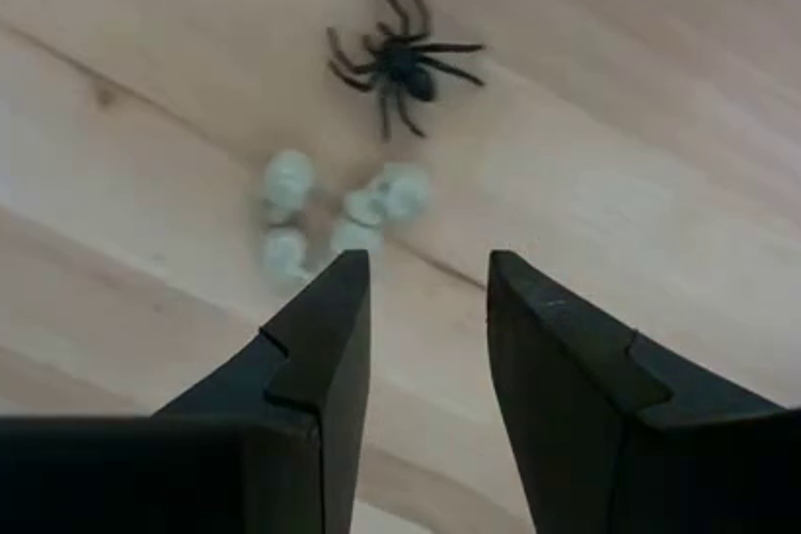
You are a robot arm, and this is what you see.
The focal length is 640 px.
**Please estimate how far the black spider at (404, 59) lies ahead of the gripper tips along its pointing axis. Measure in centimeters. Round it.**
4 cm

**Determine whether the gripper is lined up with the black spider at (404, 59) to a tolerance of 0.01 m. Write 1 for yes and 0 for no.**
0

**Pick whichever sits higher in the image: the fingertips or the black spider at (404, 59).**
the black spider at (404, 59)

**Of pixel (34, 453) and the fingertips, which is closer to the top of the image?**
the fingertips

